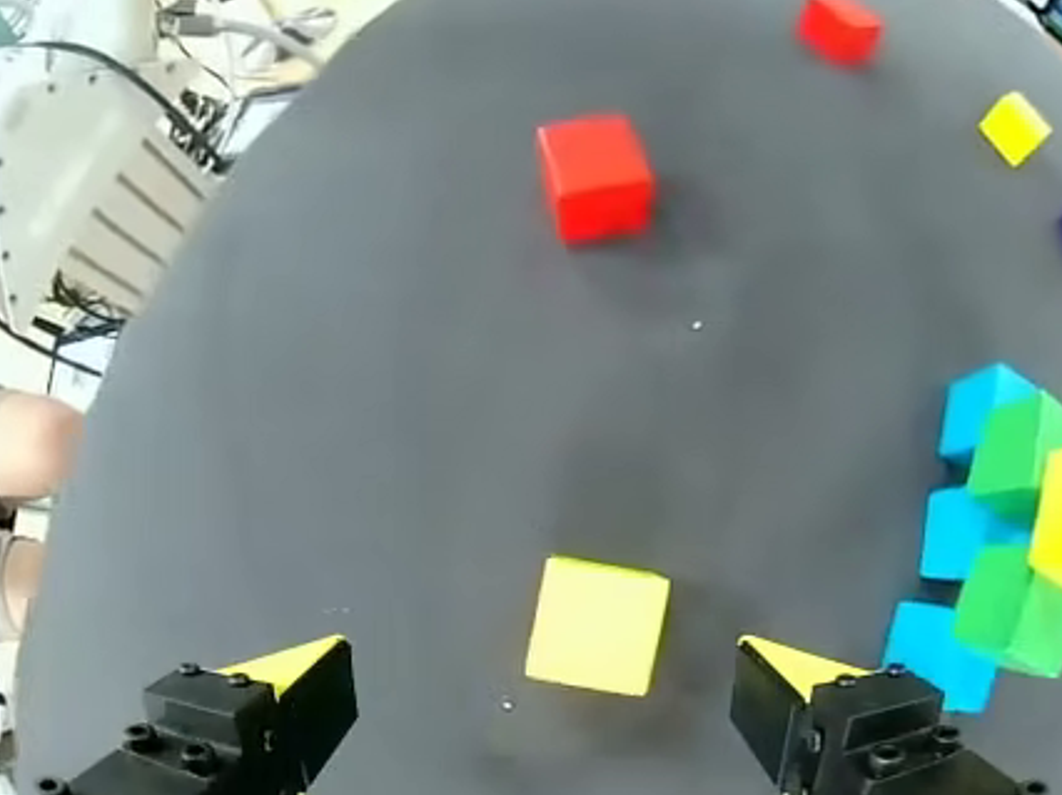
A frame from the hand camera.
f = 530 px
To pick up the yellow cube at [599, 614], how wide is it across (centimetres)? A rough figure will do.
Best guess: 3 cm.
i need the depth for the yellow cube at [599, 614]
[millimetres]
The yellow cube at [599, 614] sits about 120 mm away.
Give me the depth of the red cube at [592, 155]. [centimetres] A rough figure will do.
Roughly 14 cm from the viewpoint.
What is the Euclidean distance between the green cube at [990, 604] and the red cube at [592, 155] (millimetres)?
The distance is about 171 mm.
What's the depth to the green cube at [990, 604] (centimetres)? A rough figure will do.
10 cm, roughly.
